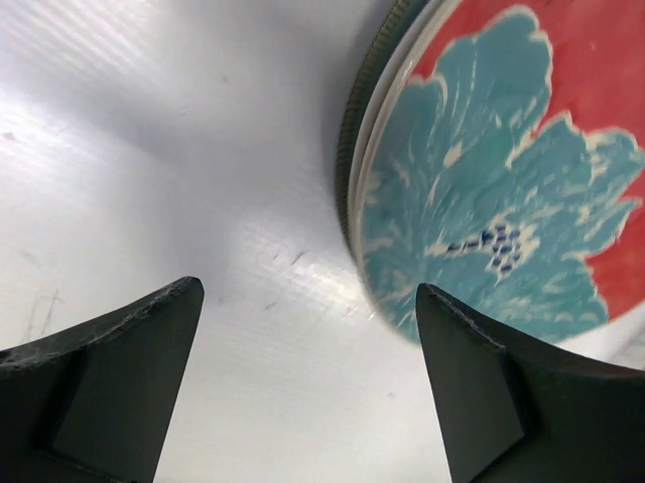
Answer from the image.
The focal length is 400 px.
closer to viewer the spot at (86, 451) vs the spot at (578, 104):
spot at (86, 451)
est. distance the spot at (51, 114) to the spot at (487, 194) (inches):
7
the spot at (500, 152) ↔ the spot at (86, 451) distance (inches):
7
